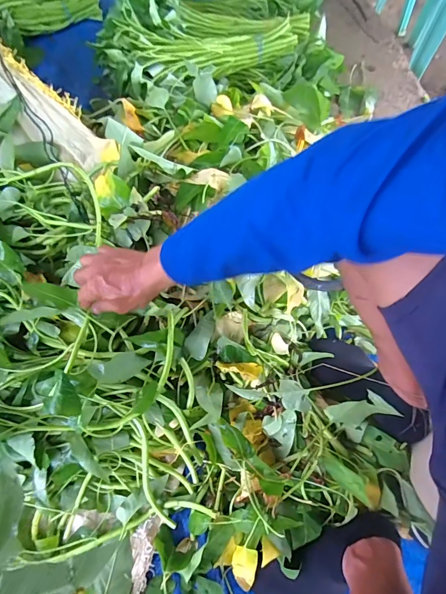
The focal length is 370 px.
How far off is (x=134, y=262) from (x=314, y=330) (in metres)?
0.425

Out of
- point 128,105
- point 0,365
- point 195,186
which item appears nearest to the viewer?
point 0,365

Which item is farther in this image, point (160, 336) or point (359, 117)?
point (359, 117)

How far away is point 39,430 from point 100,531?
0.220m

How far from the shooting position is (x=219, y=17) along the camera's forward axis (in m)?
1.136

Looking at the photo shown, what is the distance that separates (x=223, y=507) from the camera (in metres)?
0.613

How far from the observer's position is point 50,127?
0.783 meters

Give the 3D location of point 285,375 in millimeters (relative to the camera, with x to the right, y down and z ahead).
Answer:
(117, 156, 695)

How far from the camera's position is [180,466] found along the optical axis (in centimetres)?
64.4

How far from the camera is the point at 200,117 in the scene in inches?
33.71

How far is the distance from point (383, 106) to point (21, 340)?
3.755 feet

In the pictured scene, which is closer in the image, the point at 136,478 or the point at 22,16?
the point at 136,478

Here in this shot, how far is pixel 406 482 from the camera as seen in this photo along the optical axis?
627 mm

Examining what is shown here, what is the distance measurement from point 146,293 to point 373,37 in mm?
1295

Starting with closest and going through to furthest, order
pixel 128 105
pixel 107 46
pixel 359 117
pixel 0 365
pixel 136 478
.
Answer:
pixel 0 365, pixel 136 478, pixel 128 105, pixel 107 46, pixel 359 117

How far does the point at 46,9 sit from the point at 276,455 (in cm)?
142.8

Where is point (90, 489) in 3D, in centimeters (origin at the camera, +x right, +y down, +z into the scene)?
(-23.6, 34.4, 60.0)

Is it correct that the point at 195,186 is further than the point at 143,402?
Yes

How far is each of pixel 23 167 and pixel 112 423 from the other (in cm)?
58.1

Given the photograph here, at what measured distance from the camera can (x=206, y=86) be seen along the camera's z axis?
905mm

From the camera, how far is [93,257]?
567mm

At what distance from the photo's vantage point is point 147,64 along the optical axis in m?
0.945

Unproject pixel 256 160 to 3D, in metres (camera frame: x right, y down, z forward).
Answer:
(0.064, -0.263, 0.789)
